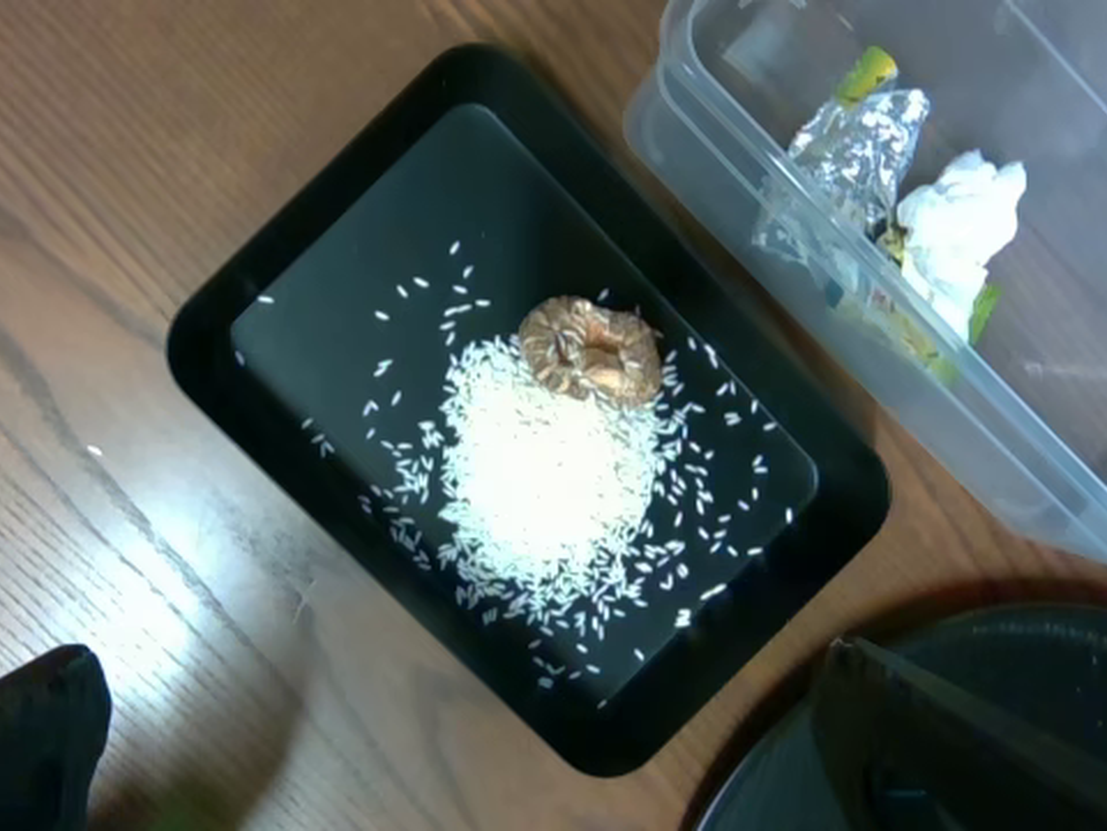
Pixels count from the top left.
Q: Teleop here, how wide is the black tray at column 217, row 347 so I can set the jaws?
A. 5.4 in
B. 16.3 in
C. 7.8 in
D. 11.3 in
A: C.
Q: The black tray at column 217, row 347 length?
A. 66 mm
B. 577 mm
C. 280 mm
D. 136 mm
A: C.
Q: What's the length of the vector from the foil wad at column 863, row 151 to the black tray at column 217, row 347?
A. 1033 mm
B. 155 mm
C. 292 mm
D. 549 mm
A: C.
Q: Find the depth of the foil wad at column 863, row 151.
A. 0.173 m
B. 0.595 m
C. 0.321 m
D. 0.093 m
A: C.
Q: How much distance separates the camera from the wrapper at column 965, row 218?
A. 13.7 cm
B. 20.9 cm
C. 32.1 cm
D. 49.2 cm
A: C.
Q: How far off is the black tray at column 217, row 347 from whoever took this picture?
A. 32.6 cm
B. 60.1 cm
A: A.
